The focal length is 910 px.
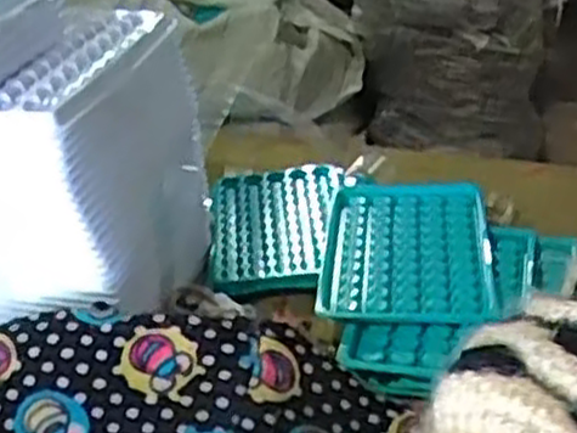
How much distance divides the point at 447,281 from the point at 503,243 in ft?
0.189

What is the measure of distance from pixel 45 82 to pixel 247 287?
17.0cm

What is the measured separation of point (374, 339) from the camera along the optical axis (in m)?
0.480

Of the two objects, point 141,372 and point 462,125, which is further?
point 462,125

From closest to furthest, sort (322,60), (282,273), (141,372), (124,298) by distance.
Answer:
1. (141,372)
2. (124,298)
3. (282,273)
4. (322,60)

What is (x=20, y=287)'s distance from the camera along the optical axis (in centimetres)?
46.1

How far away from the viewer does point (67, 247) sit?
438 millimetres

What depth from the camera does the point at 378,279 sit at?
504mm

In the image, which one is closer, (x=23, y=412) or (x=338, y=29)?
(x=23, y=412)

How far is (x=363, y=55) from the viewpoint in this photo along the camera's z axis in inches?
76.38

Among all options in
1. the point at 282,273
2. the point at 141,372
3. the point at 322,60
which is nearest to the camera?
the point at 141,372

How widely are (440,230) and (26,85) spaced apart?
0.252 meters

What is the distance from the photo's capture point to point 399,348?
47.1cm

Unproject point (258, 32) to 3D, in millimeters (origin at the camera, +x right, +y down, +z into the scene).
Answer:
(-57, -349, 1712)

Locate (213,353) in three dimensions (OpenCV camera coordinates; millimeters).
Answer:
(-34, 61, 414)

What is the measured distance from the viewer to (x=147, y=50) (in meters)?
0.468

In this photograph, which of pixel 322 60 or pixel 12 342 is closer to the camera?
pixel 12 342

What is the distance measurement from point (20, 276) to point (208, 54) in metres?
1.357

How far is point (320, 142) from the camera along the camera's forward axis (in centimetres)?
193.5

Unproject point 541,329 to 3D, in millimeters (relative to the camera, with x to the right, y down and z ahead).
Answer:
(83, 37, 298)

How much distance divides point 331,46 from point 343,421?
150.0 centimetres

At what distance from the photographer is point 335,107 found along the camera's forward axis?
190.8 cm

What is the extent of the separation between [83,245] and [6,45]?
100 millimetres
